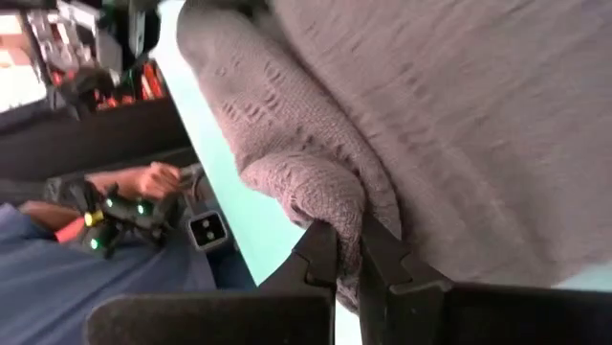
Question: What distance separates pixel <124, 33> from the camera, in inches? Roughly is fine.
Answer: 10 inches

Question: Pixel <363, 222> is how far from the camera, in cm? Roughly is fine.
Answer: 9 centimeters

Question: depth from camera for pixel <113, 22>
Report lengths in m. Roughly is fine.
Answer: 0.23 meters

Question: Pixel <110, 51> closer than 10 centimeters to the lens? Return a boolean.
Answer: false

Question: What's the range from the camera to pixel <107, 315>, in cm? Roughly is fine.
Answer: 3 centimeters

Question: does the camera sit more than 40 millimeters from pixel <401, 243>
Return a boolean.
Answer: true

